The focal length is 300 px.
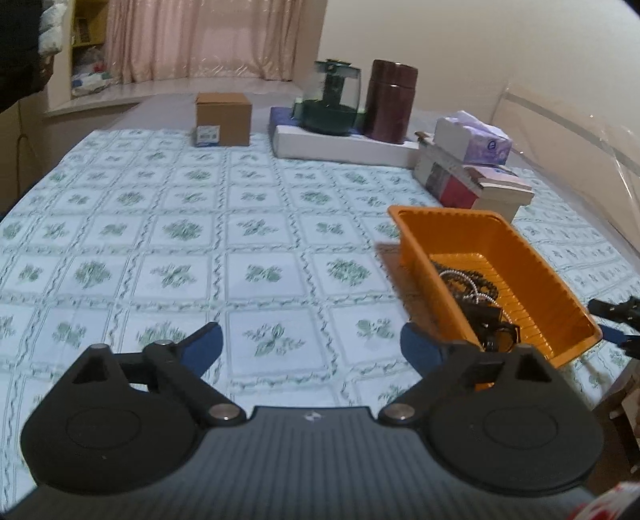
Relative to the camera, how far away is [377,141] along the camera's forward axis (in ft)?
2.054

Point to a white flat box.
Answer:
(344,144)

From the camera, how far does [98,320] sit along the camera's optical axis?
0.222 meters

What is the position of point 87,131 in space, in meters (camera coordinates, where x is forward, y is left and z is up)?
(1.107, 1.152, 0.627)

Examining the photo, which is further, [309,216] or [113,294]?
[309,216]

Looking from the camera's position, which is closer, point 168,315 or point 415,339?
point 415,339

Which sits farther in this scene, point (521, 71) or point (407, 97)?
point (521, 71)

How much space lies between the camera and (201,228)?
36.0cm

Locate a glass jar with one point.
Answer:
(330, 102)

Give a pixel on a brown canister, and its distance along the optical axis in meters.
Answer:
(390, 100), 0.581 meters

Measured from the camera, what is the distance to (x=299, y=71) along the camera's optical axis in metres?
1.605

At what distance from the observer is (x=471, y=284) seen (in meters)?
0.327

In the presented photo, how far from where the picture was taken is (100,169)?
17.51 inches

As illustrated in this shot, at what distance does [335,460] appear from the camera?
0.046 metres

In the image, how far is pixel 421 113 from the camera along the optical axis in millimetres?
1360

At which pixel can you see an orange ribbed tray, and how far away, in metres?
(536,276), 0.316 metres

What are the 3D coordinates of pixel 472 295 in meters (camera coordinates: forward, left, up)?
(0.309, -0.185, -0.049)

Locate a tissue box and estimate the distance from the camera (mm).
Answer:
(474, 138), 432 mm

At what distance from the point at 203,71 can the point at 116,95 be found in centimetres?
70.6

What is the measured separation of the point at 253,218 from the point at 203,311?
0.169m

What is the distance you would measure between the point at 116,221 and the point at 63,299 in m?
0.144

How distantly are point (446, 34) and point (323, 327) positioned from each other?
1.712m

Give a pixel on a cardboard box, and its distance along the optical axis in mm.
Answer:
(223,119), 564 mm
